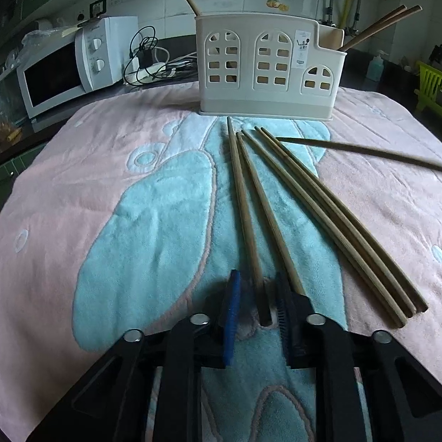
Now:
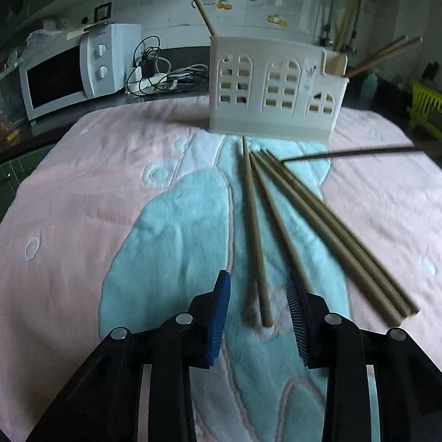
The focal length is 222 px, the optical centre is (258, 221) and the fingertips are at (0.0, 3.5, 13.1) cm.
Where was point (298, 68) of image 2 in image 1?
[289, 41]
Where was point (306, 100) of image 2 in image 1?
[300, 75]
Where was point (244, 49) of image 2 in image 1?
[231, 26]
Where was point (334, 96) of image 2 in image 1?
[331, 71]
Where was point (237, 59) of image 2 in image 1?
[224, 36]
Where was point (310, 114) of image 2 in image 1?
[306, 90]
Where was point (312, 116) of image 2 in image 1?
[308, 92]
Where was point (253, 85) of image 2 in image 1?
[242, 62]
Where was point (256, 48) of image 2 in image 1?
[243, 24]
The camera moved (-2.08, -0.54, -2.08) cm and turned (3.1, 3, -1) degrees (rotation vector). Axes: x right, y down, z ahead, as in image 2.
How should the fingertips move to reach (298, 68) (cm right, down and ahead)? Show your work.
Same point in image 1: (289, 41)
Lens distortion: large, but it has little effect on this depth
With the camera's turn undone = (289, 41) rotated by (-3.1, -3, 1) degrees = (279, 62)
Parallax in x = 279 - 298 = -19 px
Pixels from centre = 279 - 258 = 21 px
Depth = (focal length * move right - pixels from centre * move ahead) / parallax = (222 * (-2.08) - 21 * (-2.08)) / (-19) = (-461.76 - (-43.68)) / (-19) = -418.08 / (-19) = 22.0 cm
Right of the camera ~ 4.8 cm
Down from the camera ~ -18.6 cm
From the fingertips = (right, down, depth) - fingertips = (4.8, -18.6, 22.0) - (0.0, 3.5, 13.1) = (4.8, -22.1, 8.9) cm
If I closed now, would that point be between the fingertips? no
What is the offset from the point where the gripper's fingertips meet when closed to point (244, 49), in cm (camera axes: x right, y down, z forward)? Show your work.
Same point in image 1: (231, 26)
Lens distortion: too large to triangulate
Depth by eye ~ 20.9 cm
Right of the camera ~ -1.7 cm
Down from the camera ~ -20.8 cm
From the fingertips = (right, down, depth) - fingertips = (-1.7, -20.8, 20.9) - (0.0, 3.5, 13.1) = (-1.7, -24.3, 7.8) cm
If I closed now, would that point be between the fingertips? no
